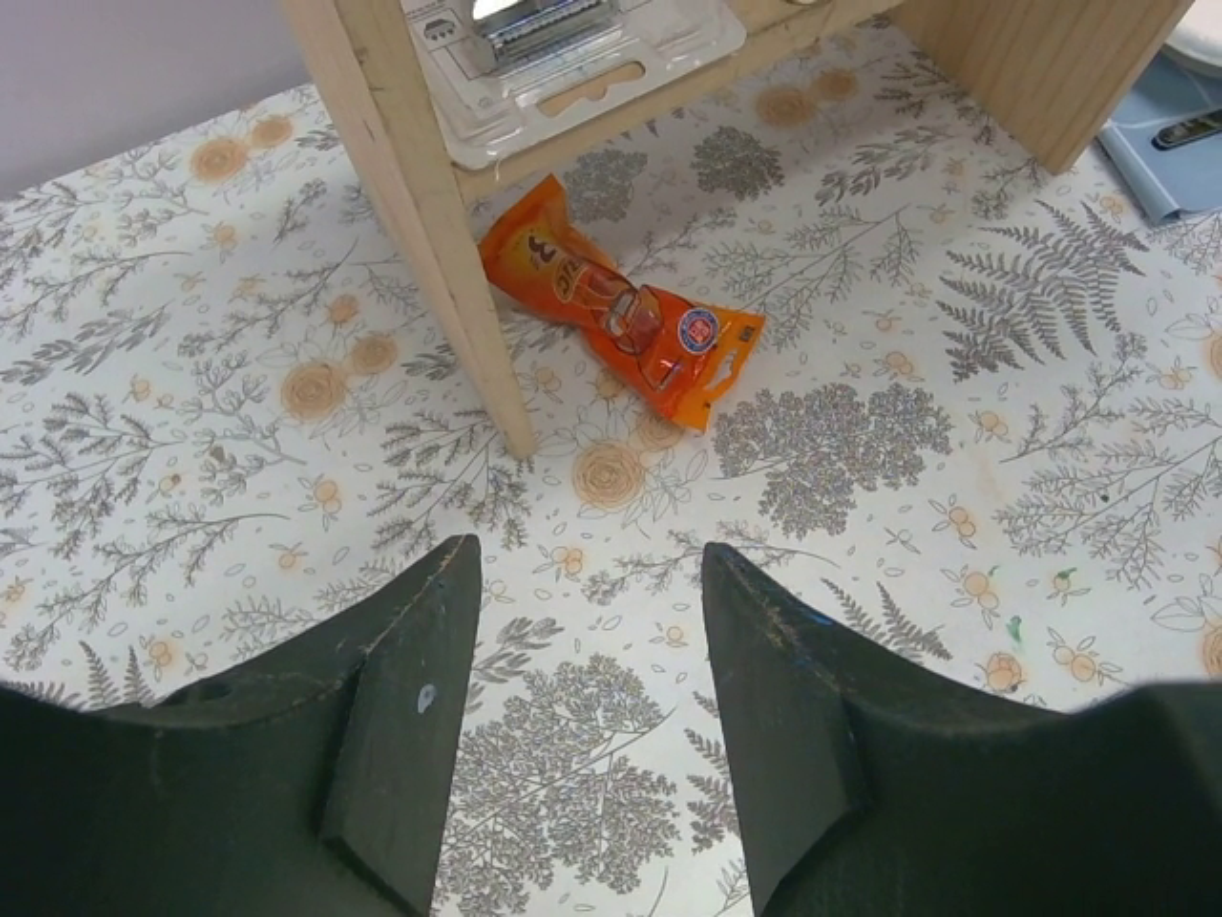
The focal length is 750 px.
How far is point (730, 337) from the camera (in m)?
0.408
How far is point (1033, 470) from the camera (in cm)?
40.1
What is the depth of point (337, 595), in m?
0.395
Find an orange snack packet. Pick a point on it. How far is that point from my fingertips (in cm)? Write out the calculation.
Where the fingertips would meet: pixel (589, 556), depth ≈ 14.9 cm
Orange snack packet: pixel (676, 348), depth ≈ 40.5 cm
Ahead = object depth − fingertip depth = 40.5 − 14.9 = 25.6 cm
Right of the fingertips ≈ 4.5 cm
Down from the fingertips ≈ -8.1 cm
Straight-line distance = √(ahead² + right² + down²) = √(25.6² + 4.5² + (-8.1)²) = 27.2 cm
